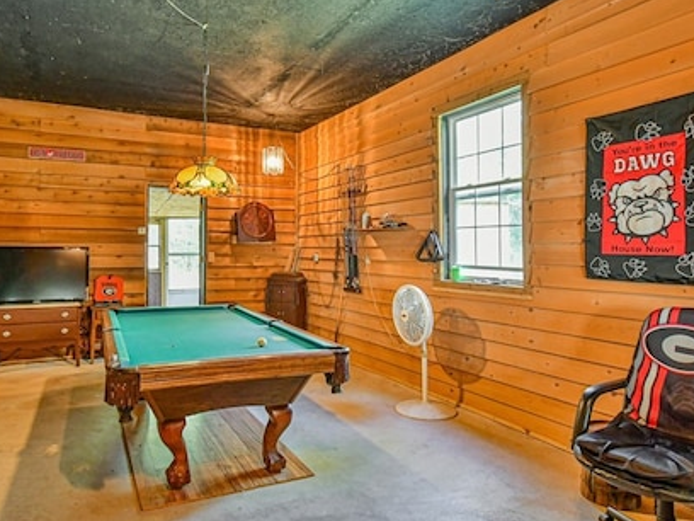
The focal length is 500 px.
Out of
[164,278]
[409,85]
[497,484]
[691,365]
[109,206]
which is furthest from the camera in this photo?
[164,278]

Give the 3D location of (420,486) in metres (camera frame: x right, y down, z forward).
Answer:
(0.38, 1.22, 2.81)

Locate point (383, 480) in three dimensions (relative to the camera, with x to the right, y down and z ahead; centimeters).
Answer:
(19, 122, 285)

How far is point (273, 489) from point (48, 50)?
3.74 metres

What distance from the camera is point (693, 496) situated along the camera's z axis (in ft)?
6.50

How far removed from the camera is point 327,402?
4226 millimetres

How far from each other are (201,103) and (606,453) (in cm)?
475

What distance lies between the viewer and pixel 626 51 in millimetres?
2980

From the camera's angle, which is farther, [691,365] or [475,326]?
[475,326]

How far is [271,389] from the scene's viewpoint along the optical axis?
8.82 ft

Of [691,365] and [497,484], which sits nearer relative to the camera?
[691,365]

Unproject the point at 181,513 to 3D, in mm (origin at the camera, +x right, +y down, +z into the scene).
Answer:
(-815, 1227, 2383)

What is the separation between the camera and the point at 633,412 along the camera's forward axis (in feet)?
8.18

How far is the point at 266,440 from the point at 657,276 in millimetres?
2302

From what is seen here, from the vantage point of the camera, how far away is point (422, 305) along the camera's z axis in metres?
3.88

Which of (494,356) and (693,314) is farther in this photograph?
(494,356)

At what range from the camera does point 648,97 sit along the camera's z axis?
2885 mm

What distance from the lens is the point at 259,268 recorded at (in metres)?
6.41

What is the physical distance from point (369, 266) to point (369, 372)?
42.6 inches

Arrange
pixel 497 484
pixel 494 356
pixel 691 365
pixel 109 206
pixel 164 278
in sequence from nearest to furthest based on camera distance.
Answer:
1. pixel 691 365
2. pixel 497 484
3. pixel 494 356
4. pixel 109 206
5. pixel 164 278

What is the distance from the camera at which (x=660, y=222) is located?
2.82m

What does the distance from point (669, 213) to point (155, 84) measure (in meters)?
4.22

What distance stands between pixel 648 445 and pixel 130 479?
2.54m
